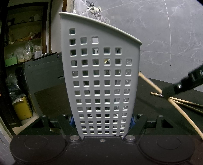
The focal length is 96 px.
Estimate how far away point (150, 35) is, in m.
0.383
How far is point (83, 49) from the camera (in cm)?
7.3
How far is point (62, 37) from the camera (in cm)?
6.6
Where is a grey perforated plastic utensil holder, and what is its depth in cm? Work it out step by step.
Location: (100, 76)
Opposite edges: (64, 75), (138, 74)
Size in the image = √((138 - 64)² + (75 - 74)²) = 74 px
True size ≈ 6.5 cm
Distance = focal length × true size / size in the image = 96 × 6.5 / 74 = 8.4 cm
